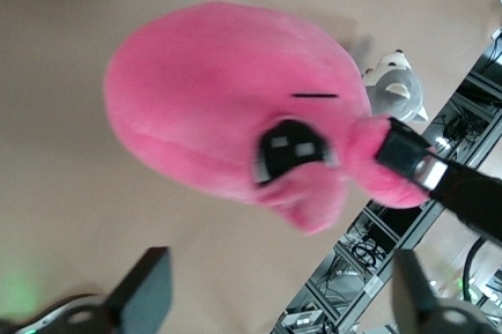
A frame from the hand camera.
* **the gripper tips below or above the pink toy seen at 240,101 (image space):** below
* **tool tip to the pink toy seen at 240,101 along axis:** 13.9 centimeters
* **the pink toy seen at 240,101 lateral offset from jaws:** left: 3.6 centimeters
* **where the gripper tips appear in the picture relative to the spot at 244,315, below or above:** above
